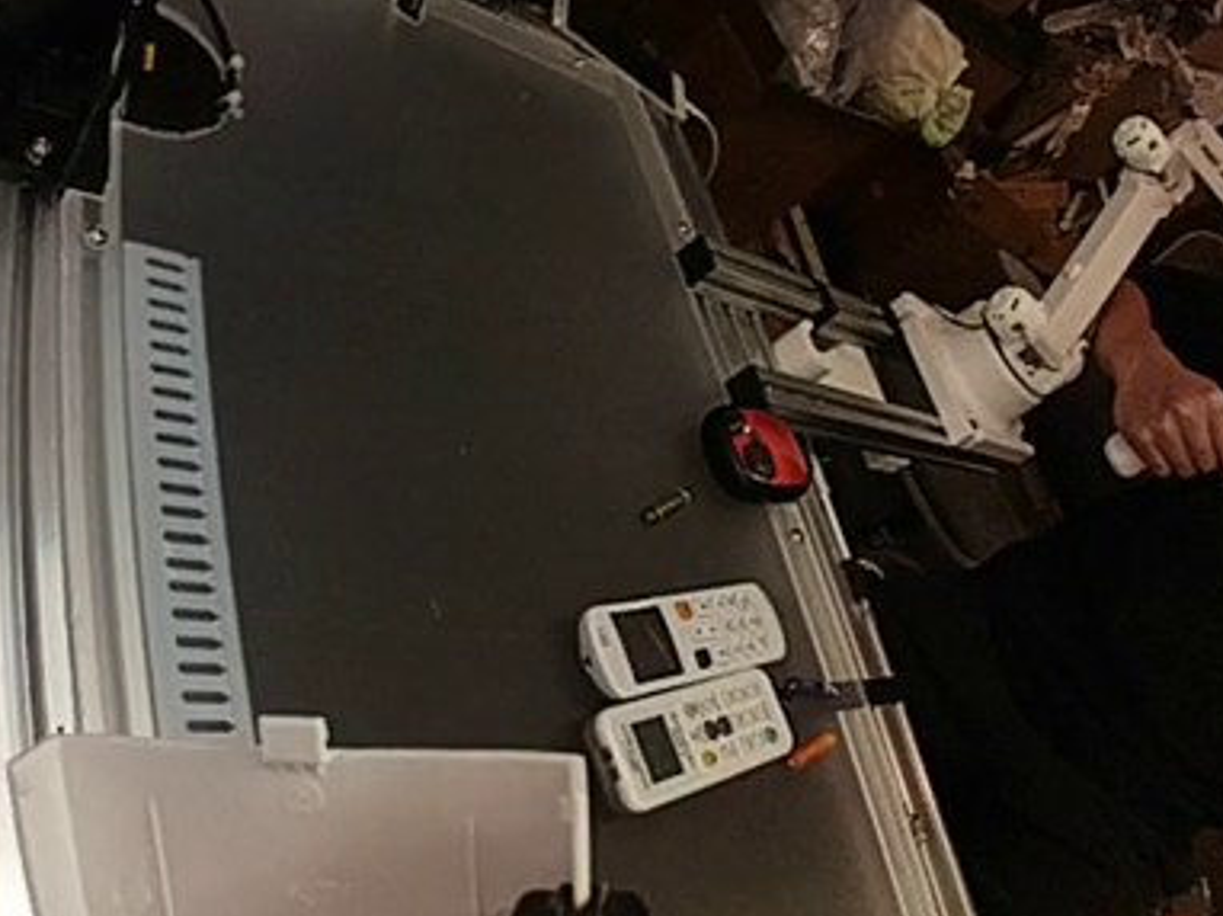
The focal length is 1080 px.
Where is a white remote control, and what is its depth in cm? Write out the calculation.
Location: (683, 638)
Endpoints: (673, 593), (688, 682)
Apparent size = √((688 - 673)² + (682 - 593)²) = 90 px
Physical size ≈ 4.6 cm
Distance from the camera = focal length · physical size / apparent size = 1080 · 4.6 / 90 = 55.2 cm
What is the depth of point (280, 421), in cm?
45.4
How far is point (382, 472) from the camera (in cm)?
47.8
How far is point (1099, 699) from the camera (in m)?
0.840
